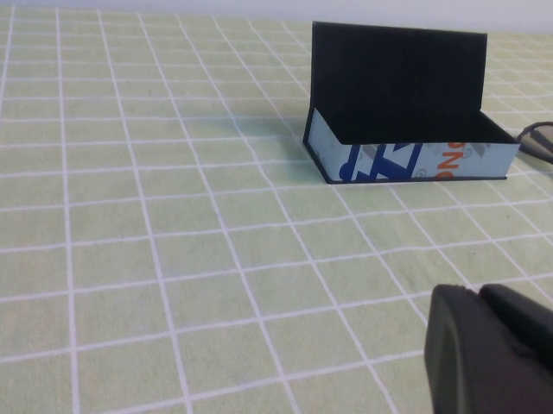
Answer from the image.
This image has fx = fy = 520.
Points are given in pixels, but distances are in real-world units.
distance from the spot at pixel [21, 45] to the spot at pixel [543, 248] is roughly 20.2 inches
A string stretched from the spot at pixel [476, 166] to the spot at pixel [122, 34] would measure 16.3 inches.
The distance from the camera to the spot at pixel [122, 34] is 23.6 inches.
